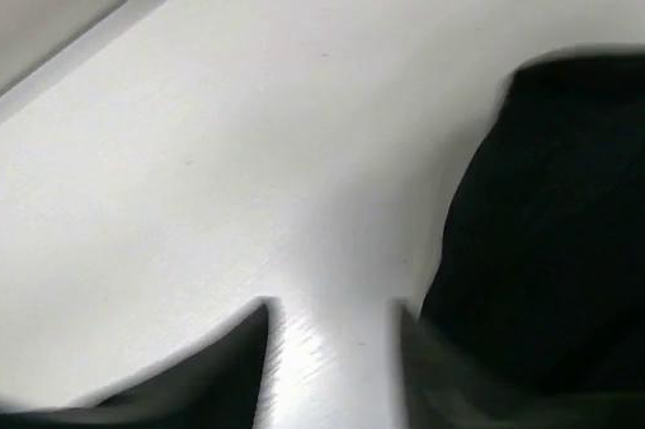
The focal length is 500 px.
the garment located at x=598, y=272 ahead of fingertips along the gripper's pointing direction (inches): 5
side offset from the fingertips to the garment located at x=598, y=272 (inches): 7 right
